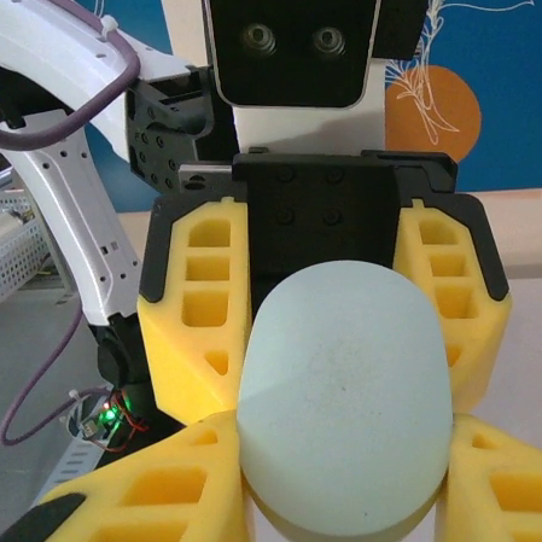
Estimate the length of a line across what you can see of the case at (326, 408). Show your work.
True size ~ 3.8 cm
Edge pixels: (238, 408), (452, 408)
Size in pixels = 452 - 238 = 214 px
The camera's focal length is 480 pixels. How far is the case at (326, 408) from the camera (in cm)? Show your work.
Distance from the camera = focal length * true size / size in pixels = 480 * 3.8 / 214 = 8.5 cm
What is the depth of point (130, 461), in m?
0.072
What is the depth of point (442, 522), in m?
0.069
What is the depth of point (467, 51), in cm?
64.6
